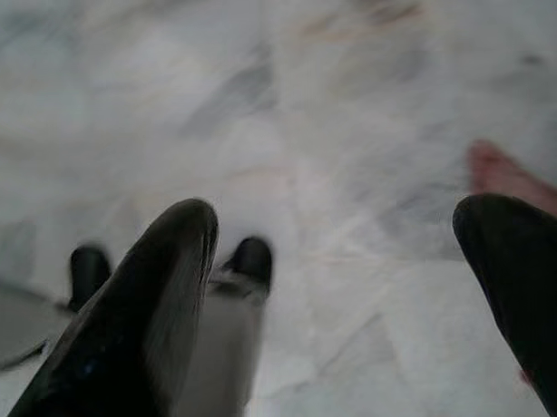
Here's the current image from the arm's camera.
Seen from the camera, of point (542,264) and point (470,202) the further one is point (470,202).
Point (401,323) is at a depth of 61.8 cm.
Seen from the camera, point (398,348) lies at a depth of 61.7 cm.
